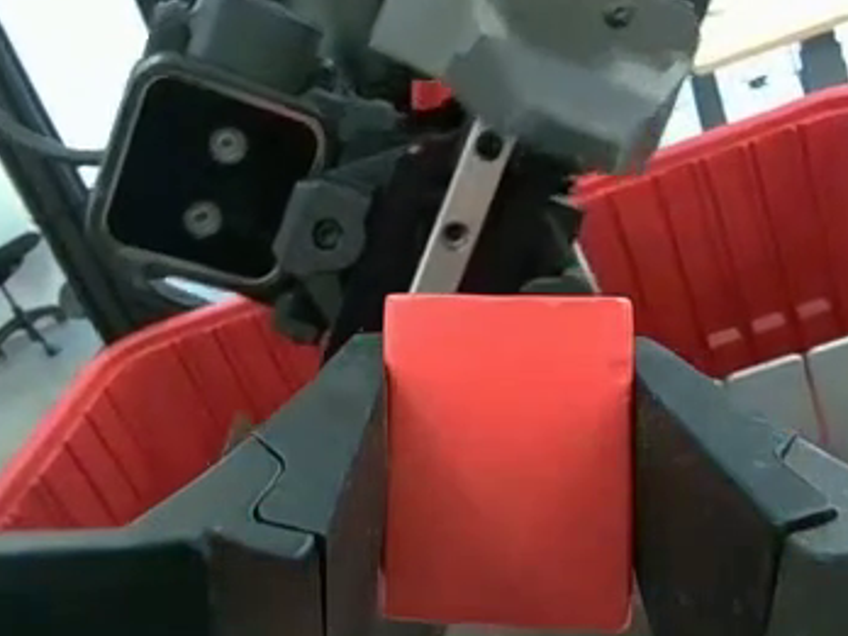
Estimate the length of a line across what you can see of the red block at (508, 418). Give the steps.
True size: about 3.8 cm
Edge pixels: (508, 298), (508, 625)
Apparent size = 625 - 298 = 327 px
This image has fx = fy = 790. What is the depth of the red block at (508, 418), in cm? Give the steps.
Depth = focal length * true size / apparent size = 790 * 3.8 / 327 = 9.2 cm
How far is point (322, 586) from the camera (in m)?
0.06
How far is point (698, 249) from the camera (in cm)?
52.3
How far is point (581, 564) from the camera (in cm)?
9.1
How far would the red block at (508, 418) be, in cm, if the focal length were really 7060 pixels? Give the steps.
Depth = focal length * true size / apparent size = 7060 * 3.8 / 327 = 82.0 cm
